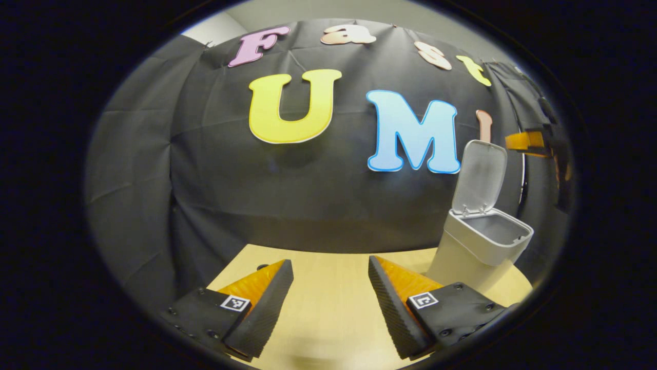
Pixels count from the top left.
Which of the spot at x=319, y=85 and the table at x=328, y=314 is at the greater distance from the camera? The spot at x=319, y=85.
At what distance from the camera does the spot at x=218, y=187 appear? 0.574 m.
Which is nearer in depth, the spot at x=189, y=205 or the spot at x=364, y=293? The spot at x=364, y=293.
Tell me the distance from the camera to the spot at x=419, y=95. 0.447 m.
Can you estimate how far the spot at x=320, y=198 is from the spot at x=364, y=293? 0.381 m.
